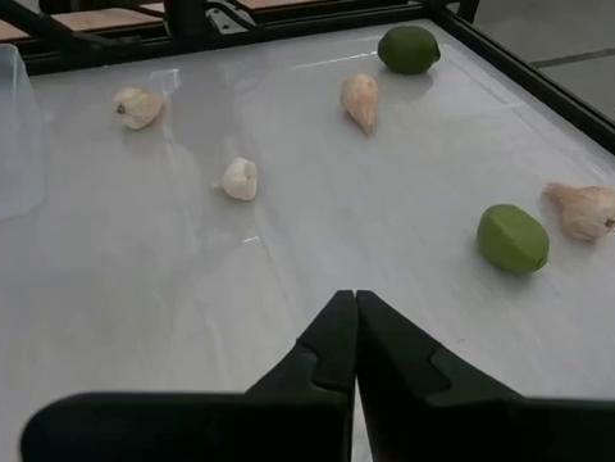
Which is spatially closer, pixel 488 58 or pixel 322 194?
pixel 322 194

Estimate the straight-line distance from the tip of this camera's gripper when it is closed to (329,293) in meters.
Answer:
0.199

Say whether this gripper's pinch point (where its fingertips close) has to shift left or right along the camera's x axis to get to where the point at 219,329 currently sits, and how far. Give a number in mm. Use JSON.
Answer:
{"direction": "left", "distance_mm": 73}

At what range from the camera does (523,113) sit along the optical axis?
18.56 inches

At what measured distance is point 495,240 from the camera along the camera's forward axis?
310 mm

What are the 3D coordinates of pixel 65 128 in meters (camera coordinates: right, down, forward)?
(-0.253, -0.106, 0.438)

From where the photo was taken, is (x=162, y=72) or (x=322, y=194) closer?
(x=322, y=194)

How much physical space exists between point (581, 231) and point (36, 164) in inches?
18.51

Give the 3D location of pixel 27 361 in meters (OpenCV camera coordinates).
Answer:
(-0.180, 0.084, 0.269)

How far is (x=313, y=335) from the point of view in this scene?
77 mm

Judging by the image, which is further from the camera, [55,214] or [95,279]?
[55,214]

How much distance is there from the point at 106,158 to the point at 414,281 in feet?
1.019

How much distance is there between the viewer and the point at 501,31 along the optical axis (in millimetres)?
2467

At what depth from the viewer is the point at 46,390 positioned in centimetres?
25.6

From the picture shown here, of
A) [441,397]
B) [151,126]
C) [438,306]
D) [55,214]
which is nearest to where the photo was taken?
[441,397]

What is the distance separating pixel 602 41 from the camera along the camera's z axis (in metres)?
2.401

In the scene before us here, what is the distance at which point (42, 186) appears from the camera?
37.4 cm

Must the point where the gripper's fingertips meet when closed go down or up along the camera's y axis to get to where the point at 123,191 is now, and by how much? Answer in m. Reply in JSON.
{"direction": "up", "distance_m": 0.054}

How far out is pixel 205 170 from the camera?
39.6 centimetres

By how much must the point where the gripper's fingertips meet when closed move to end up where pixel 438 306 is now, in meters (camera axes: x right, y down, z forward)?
(0.083, 0.036, 0.191)

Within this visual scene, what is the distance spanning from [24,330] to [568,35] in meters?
3.068

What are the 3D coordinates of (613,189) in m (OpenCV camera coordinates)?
(0.292, -0.040, 0.386)

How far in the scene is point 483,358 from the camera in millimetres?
273

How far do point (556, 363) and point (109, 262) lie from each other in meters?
0.329

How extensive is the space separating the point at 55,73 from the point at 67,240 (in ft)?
0.967

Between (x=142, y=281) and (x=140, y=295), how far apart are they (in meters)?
0.012

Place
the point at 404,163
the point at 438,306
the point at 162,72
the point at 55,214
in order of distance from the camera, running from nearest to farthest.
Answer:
the point at 438,306 < the point at 55,214 < the point at 404,163 < the point at 162,72
